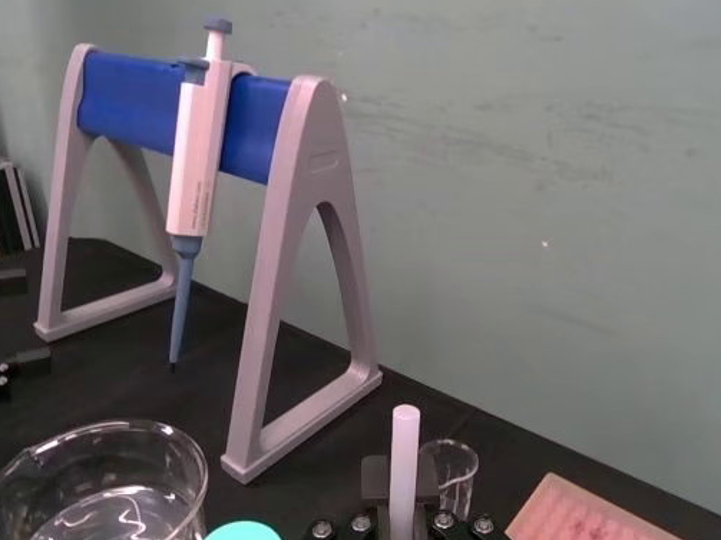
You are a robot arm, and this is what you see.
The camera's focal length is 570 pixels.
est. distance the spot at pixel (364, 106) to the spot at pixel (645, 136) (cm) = 36.1
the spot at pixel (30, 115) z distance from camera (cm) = 140.4
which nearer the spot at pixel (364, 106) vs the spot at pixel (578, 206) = spot at pixel (578, 206)
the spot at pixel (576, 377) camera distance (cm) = 71.2
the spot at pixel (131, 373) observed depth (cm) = 51.6
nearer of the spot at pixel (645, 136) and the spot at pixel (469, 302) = spot at pixel (645, 136)
